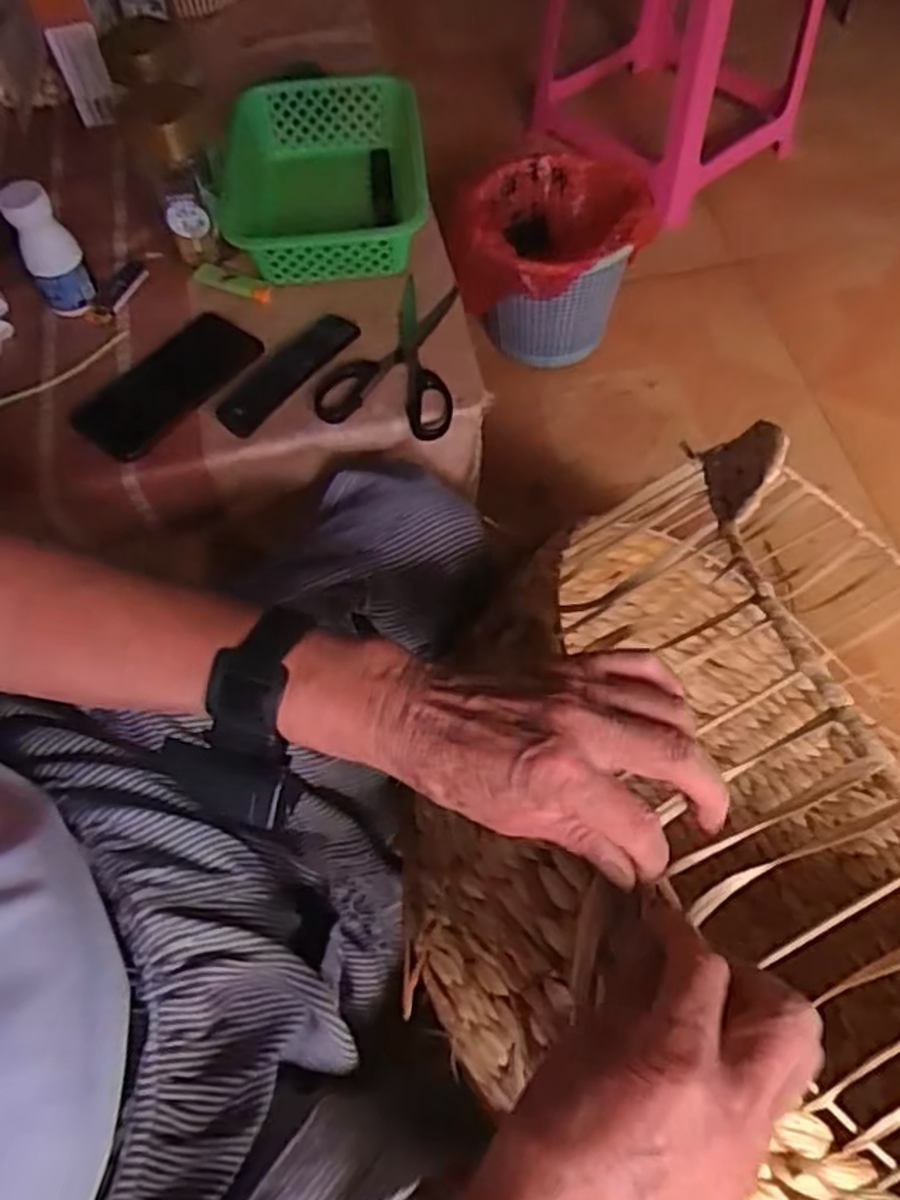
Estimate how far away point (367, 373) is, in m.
0.707
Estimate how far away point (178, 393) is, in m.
0.695
